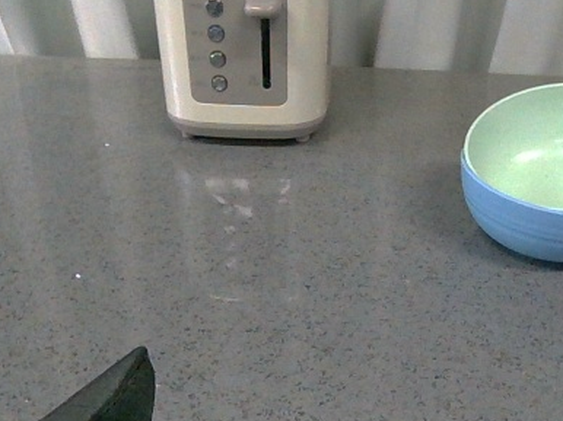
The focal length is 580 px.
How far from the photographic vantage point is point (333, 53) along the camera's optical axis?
0.79m

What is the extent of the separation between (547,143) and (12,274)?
15.16 inches

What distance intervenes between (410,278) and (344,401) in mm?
113

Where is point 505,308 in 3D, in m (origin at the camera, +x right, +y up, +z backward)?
(0.136, -0.059, -0.339)

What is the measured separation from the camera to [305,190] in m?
0.48

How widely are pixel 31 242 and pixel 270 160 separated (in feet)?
0.68

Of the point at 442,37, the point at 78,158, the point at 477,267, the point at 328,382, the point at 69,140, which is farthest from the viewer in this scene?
the point at 442,37

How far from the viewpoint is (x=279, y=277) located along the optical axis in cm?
37.1

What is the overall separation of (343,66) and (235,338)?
0.56 meters

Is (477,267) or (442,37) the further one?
(442,37)

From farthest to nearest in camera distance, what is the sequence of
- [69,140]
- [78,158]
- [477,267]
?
[69,140] → [78,158] → [477,267]

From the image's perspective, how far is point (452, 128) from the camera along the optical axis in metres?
0.59

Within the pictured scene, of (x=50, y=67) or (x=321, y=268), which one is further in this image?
(x=50, y=67)

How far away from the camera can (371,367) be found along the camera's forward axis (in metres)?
0.30

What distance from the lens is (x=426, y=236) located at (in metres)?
0.41

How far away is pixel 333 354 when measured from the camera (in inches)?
12.11

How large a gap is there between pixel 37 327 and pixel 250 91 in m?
0.27

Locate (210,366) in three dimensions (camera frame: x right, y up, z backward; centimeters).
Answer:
(-3.6, -8.1, -30.3)

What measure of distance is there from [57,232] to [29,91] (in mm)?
339

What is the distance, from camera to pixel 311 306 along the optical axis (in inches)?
13.52

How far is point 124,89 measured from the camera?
70.3 cm

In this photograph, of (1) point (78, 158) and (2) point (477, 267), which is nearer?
(2) point (477, 267)

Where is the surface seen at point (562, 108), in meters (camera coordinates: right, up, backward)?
(0.206, 0.075, -0.414)
